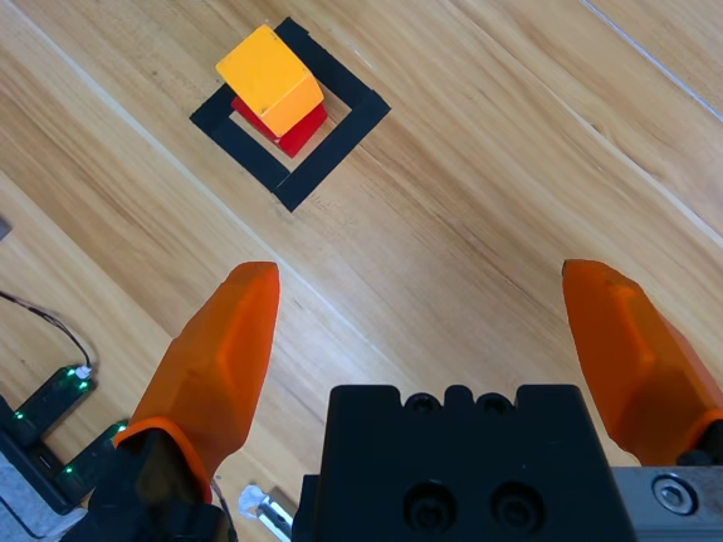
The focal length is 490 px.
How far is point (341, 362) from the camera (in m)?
0.34
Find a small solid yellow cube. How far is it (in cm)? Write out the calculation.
Position in the image: (269, 77)
Edges: (239, 44), (303, 116)
Span in pixels = √((303 − 239)² + (116 − 44)²) = 96 px
True span ≈ 5.4 cm
Distance from the camera = focal length × true span ÷ span in pixels = 490 × 5.4 ÷ 96 = 27.6 cm
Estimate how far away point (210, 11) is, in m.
0.36
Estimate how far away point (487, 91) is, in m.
0.35
